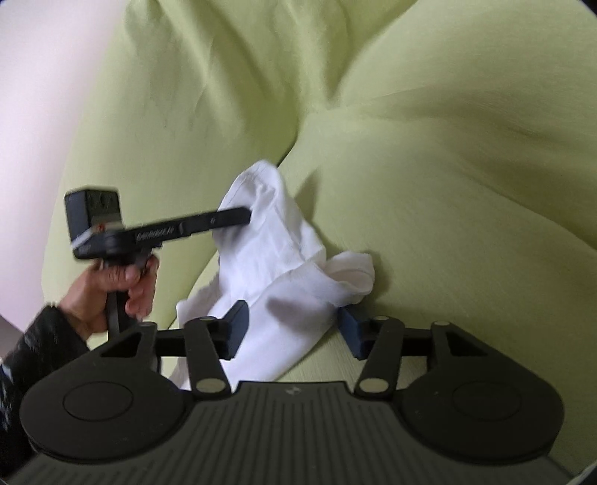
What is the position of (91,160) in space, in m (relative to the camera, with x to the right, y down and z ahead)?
(-0.378, -0.151, 0.414)

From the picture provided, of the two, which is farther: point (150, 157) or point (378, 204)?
point (150, 157)

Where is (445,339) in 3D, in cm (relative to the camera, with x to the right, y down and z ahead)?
(4.8, 3.1, 7.4)

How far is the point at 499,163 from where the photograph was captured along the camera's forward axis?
0.137 m

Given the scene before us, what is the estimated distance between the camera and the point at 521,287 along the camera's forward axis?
0.321ft

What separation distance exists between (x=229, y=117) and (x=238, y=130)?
0.097 feet

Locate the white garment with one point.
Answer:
(284, 295)

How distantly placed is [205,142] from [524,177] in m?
0.460

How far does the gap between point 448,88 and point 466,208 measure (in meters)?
0.147

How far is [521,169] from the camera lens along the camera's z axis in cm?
12.0

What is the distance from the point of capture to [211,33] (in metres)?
0.333

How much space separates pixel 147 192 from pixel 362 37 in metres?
0.481

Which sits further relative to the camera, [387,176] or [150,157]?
[150,157]

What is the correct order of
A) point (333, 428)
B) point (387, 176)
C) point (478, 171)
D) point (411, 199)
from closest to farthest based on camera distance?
point (333, 428), point (478, 171), point (411, 199), point (387, 176)

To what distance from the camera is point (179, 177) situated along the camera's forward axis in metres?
0.474

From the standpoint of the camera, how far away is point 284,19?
0.342 meters

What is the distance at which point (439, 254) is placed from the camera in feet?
0.507

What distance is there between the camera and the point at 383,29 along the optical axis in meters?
0.371
